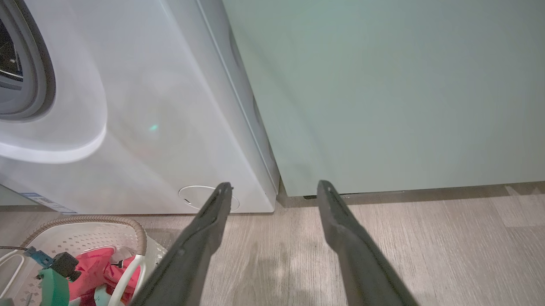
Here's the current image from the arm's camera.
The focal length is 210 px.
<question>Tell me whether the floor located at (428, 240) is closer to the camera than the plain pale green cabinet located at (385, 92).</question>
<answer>no</answer>
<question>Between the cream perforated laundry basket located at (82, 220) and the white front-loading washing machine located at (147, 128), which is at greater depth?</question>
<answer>The more distant is the cream perforated laundry basket.</answer>
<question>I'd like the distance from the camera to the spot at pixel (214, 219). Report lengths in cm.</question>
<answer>I'd say 8.2 centimeters.</answer>
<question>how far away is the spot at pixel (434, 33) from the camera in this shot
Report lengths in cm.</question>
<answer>Roughly 15.2 centimeters.</answer>
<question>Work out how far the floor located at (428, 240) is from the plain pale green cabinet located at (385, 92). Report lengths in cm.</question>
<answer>About 30.3 centimeters, straight-line.</answer>
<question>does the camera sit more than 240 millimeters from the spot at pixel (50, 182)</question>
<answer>yes</answer>
